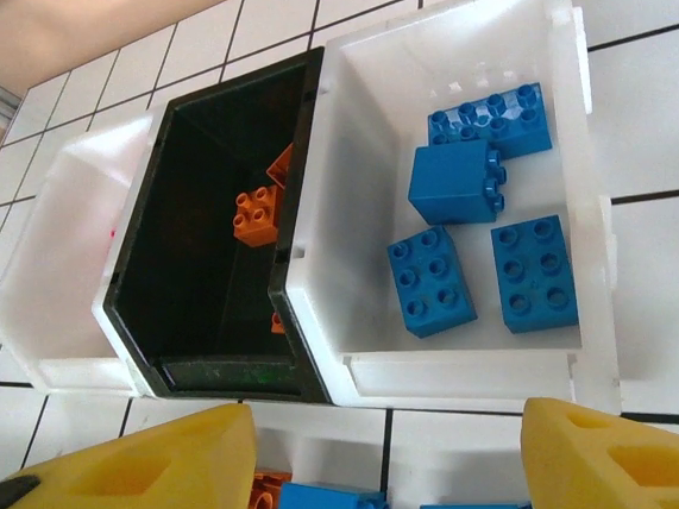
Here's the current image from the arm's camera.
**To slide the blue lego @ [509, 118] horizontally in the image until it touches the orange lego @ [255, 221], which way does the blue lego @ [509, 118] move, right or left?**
left

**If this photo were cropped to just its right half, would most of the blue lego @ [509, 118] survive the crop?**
yes

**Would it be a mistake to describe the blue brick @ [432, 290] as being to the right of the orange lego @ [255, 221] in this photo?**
no

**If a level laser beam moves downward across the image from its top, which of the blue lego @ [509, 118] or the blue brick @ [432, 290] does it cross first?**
the blue lego

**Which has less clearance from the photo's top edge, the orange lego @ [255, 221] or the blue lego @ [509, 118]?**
the blue lego

